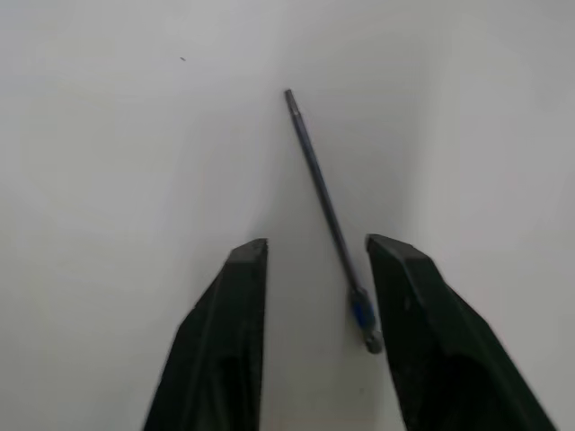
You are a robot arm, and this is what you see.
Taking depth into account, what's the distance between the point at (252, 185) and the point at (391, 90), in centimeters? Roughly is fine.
5 cm

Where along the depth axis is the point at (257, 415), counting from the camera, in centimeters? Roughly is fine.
7 cm

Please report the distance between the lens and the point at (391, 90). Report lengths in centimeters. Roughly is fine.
11 cm

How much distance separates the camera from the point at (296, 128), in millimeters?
113 mm

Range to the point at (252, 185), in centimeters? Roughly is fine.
11 cm

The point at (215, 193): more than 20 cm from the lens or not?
no

